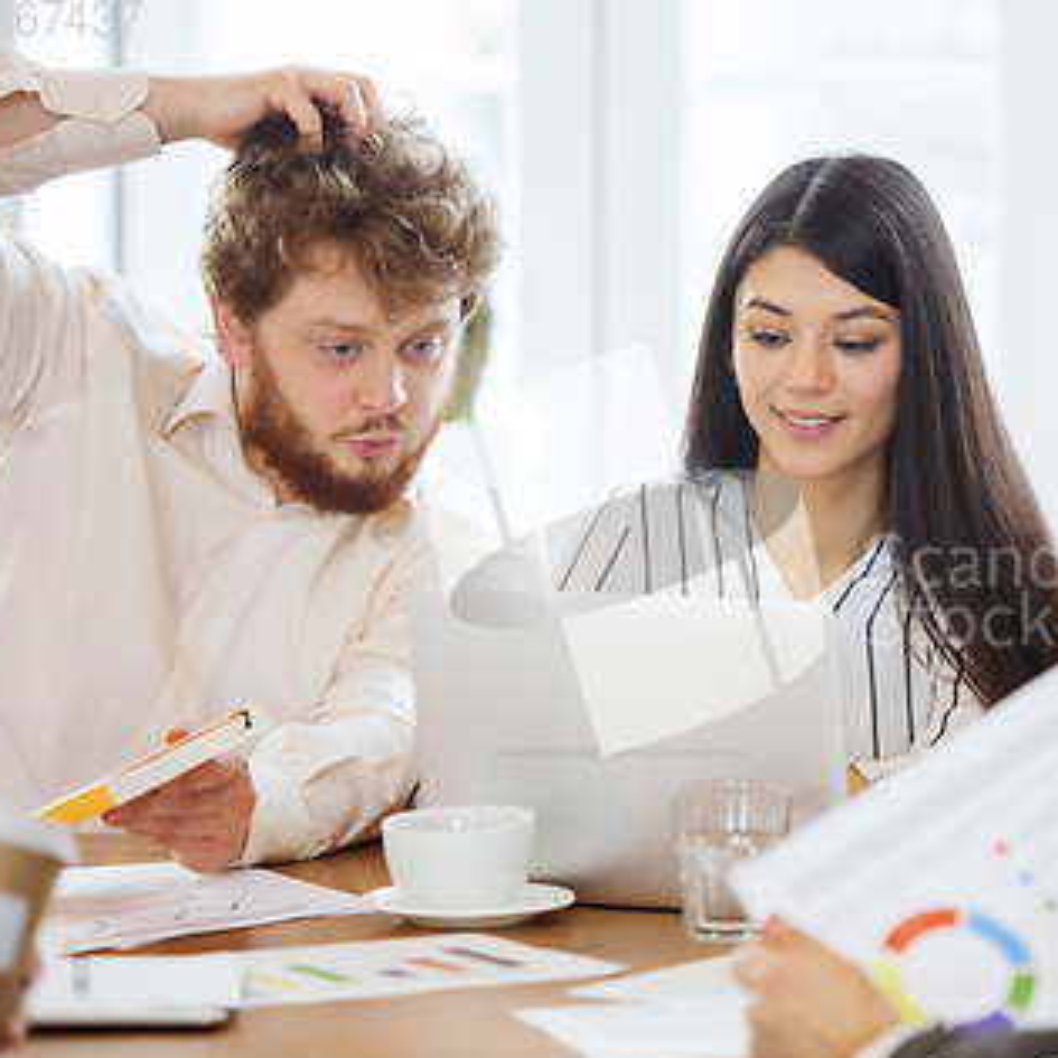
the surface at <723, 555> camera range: 200 cm
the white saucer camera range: 141 cm
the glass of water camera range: 140 cm
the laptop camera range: 145 cm
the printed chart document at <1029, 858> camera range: 116 cm
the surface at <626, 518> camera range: 201 cm
